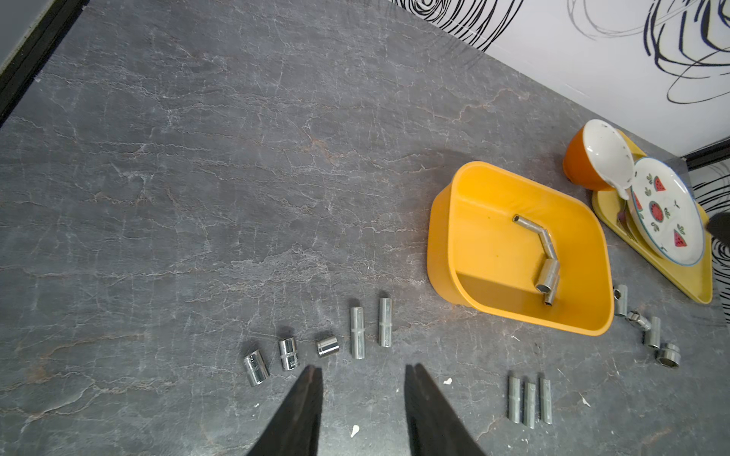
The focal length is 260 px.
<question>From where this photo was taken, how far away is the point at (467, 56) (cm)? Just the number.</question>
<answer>45.1</answer>
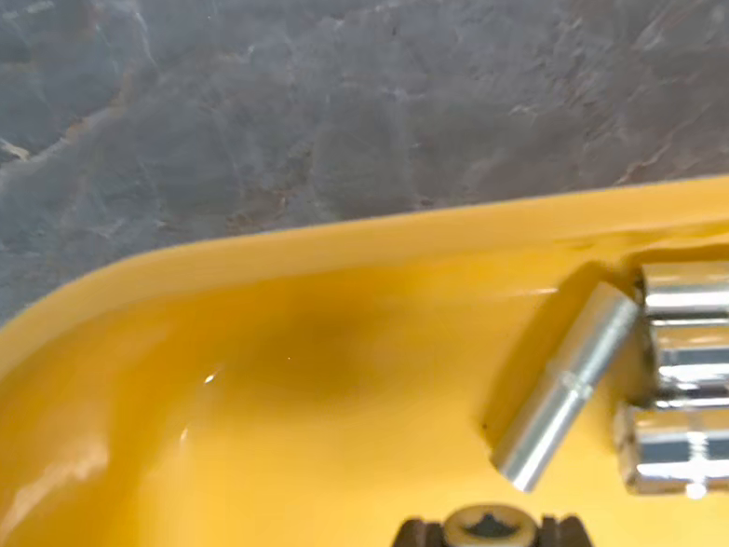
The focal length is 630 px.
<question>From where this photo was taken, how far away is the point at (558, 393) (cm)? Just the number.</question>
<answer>13.5</answer>
